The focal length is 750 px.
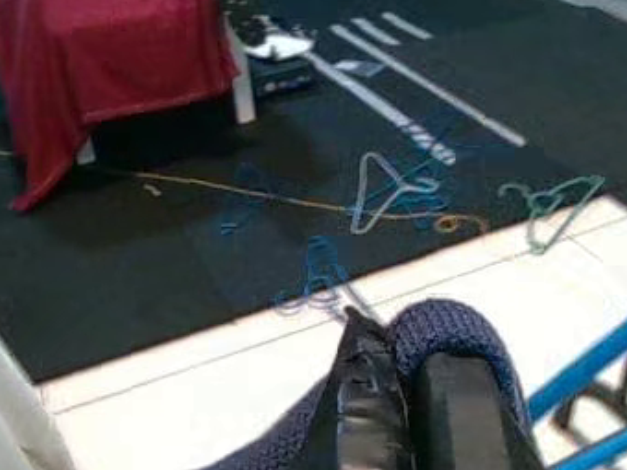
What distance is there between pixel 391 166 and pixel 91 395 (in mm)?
828

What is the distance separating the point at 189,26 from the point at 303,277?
1.913 ft

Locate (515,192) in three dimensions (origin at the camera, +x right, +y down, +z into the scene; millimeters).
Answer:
(422, -87, 1574)

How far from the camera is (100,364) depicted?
1.21 metres

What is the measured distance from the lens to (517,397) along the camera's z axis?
3.60 inches

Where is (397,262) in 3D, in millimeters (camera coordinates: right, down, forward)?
(156, 54, 1400)

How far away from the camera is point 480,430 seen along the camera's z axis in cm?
7.3

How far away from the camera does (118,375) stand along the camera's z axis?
119.2cm

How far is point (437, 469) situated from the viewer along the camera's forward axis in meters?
0.07

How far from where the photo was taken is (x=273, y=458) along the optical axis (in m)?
0.10

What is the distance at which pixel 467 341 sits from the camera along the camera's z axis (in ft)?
0.29

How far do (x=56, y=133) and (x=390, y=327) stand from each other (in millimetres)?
1566

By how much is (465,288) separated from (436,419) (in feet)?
4.25

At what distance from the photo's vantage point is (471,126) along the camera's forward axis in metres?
1.80

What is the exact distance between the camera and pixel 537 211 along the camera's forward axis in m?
1.52

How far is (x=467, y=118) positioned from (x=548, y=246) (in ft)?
1.67

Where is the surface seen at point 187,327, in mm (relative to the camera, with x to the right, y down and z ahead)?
(-215, 158, 1268)

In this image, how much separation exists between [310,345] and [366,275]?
204 mm
